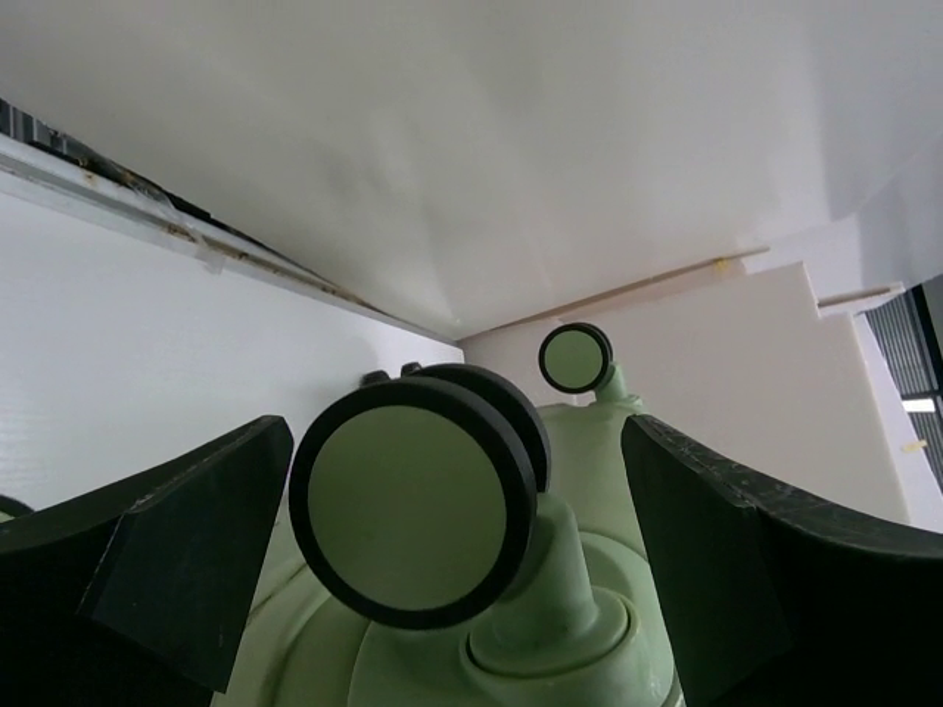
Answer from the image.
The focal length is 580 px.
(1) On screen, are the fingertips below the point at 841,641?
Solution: No.
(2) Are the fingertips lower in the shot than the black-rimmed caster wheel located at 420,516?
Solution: No.
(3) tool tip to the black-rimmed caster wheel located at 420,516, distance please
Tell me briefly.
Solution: 1.5in, roughly.
